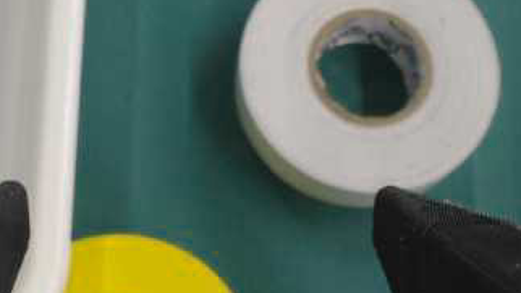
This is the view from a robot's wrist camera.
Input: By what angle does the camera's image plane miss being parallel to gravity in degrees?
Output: 72°.
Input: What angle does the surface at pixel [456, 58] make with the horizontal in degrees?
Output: 4°.
